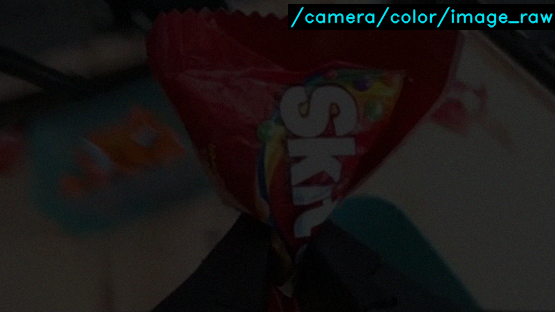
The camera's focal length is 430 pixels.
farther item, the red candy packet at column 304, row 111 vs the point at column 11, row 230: The point at column 11, row 230.
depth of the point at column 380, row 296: 6cm.
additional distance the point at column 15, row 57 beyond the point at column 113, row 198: 7cm.
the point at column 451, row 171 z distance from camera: 44cm.
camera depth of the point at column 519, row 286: 36cm.
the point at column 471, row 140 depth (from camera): 46cm.
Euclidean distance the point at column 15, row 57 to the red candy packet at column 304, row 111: 51cm.
